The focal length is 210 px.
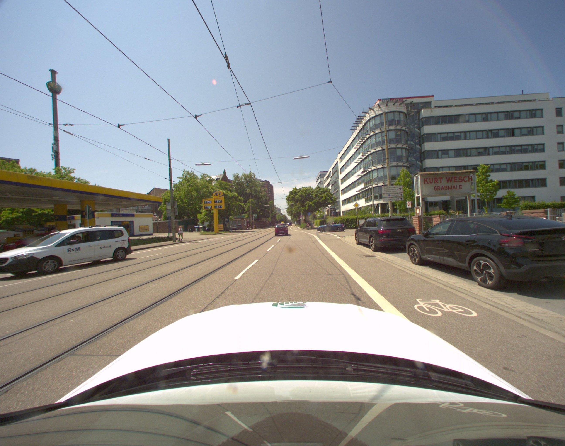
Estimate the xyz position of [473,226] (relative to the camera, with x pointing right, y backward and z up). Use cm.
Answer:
(434, -492, -12)

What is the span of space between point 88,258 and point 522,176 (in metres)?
59.4

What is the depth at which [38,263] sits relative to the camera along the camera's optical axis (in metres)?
8.07

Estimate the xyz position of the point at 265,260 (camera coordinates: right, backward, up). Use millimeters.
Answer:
(-861, -8826, -1612)

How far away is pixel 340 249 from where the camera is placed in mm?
11962

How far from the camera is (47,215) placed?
1475 inches

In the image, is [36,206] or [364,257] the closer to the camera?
[364,257]

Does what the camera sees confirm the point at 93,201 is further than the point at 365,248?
Yes

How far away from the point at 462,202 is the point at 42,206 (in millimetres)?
63716

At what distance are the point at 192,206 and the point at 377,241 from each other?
5947cm

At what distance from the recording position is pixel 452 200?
1490 inches

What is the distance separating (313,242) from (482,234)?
12.1 meters

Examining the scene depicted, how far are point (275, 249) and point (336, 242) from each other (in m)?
5.67

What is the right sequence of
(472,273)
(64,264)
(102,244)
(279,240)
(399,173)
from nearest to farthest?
(472,273), (64,264), (102,244), (279,240), (399,173)

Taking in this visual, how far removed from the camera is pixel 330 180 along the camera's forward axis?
260 ft

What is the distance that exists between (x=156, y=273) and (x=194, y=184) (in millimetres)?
58696

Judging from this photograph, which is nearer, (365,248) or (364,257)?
(364,257)

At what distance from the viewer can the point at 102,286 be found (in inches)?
236

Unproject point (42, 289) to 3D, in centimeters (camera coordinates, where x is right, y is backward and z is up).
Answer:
(-683, -591, -188)

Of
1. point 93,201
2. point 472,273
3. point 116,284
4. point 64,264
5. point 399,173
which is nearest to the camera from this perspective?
point 472,273

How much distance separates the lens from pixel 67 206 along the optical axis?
26.5 m

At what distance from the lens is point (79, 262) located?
9227 millimetres

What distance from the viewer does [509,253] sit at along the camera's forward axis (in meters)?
4.08
